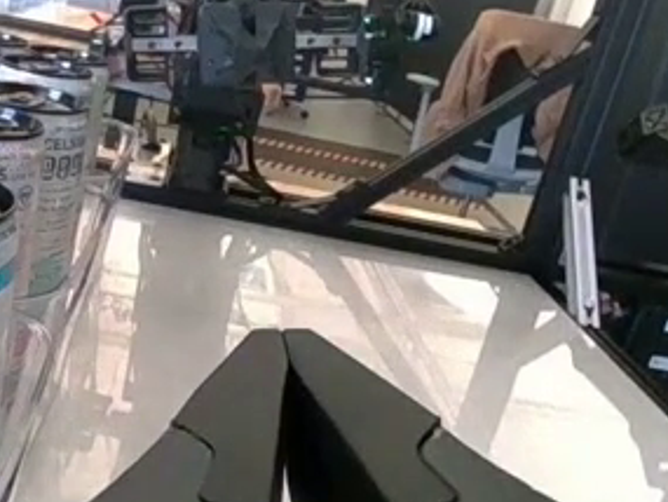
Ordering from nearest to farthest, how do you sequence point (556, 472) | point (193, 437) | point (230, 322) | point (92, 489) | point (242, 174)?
point (193, 437) < point (92, 489) < point (556, 472) < point (230, 322) < point (242, 174)

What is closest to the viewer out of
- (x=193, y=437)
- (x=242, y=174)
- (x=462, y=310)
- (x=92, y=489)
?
(x=193, y=437)

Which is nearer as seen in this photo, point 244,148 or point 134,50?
point 134,50

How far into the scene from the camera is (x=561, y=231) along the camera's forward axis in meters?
0.804

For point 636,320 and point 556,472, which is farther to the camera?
point 636,320

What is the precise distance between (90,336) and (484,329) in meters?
0.325

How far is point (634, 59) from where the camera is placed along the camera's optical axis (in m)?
0.754

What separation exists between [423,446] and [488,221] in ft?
2.653

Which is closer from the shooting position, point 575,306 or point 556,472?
point 556,472

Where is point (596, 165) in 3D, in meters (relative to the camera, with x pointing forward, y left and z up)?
(0.787, -0.252, 0.084)

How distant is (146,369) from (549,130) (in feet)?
1.810

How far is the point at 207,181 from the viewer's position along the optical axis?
2.442ft

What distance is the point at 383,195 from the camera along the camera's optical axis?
0.776 metres

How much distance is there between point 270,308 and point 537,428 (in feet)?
0.656

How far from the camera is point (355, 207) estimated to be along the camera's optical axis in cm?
78.4

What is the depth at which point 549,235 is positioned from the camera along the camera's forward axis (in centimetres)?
80.7

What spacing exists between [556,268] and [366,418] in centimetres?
76.4

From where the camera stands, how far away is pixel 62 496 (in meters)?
0.325

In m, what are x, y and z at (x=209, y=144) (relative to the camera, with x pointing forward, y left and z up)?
(0.731, 0.123, 0.104)

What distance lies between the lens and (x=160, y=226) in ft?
2.221

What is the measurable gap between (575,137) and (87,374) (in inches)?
21.31

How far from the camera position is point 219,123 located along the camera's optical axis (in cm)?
72.3

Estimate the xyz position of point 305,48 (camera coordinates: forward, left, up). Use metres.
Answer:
(0.592, 0.024, 0.158)
